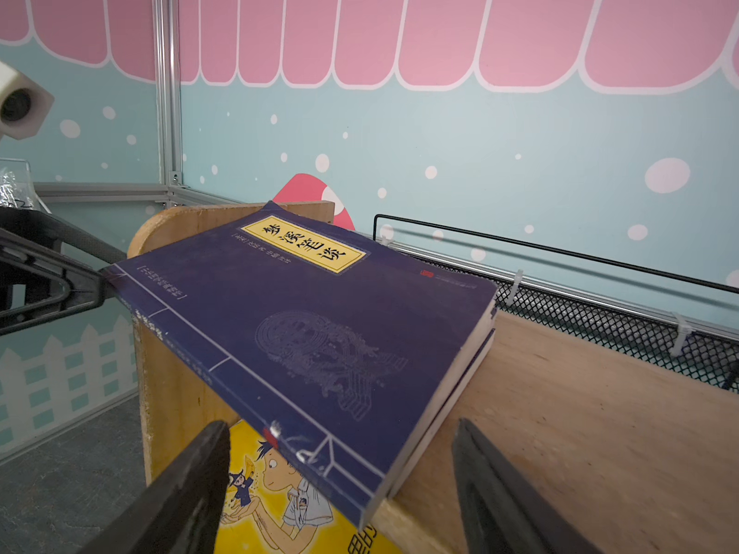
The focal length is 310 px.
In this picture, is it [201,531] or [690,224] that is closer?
[201,531]

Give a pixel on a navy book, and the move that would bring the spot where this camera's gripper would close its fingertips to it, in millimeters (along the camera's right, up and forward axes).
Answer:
[317, 336], offset (-13, 22, 43)

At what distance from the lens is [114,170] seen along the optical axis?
566 millimetres

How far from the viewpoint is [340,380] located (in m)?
0.120

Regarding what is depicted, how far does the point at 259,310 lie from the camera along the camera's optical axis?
0.149 m

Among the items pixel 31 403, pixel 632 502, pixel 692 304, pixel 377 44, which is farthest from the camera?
pixel 31 403

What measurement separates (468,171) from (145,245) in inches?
14.39

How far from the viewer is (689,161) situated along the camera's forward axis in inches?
12.57

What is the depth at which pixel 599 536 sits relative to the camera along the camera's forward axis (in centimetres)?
11.1

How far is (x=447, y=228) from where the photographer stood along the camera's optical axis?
1.277 feet

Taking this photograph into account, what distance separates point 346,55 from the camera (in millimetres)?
448

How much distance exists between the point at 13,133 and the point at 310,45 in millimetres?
425

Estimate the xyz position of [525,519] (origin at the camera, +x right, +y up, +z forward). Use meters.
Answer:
(0.029, -0.043, 0.064)

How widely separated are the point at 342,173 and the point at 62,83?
0.504m

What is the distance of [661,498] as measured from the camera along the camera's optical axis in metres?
0.130

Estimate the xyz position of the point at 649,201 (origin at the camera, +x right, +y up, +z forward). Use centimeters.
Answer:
(27.8, 7.2, 33.8)

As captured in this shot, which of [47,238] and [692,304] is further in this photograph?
[692,304]

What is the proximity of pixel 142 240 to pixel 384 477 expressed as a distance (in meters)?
0.187
